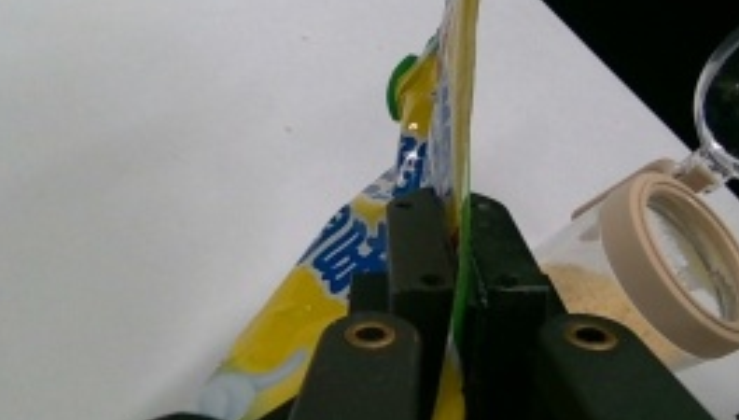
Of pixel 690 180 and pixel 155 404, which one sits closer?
pixel 155 404

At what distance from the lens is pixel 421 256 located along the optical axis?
9.2 cm

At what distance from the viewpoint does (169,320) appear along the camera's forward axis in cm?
21.3

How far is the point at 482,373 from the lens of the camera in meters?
0.082

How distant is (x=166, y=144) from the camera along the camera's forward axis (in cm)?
25.3

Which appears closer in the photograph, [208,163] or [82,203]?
[82,203]

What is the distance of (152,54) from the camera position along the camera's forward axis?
275 mm

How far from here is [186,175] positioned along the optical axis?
0.820ft

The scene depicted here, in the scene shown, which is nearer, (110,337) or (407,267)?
(407,267)

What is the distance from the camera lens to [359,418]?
0.060 meters

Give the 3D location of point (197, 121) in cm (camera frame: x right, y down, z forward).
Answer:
(-7.5, -3.8, 26.8)

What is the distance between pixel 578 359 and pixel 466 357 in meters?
0.021

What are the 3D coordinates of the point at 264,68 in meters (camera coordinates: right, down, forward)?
(-0.052, -0.071, 0.308)

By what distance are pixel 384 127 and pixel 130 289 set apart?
6.59 inches

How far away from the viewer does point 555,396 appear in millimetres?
67

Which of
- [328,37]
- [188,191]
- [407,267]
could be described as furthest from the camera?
[328,37]

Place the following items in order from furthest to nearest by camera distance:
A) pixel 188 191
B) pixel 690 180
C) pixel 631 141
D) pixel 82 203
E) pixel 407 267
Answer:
pixel 631 141
pixel 690 180
pixel 188 191
pixel 82 203
pixel 407 267

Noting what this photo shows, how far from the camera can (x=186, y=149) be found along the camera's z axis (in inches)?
10.11

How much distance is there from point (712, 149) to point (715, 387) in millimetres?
174

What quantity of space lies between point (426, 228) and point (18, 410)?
145 mm

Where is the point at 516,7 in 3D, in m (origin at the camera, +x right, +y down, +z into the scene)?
(0.120, -0.165, 0.499)

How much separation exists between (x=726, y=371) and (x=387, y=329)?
15.24 inches

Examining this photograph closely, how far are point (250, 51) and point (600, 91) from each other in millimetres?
314
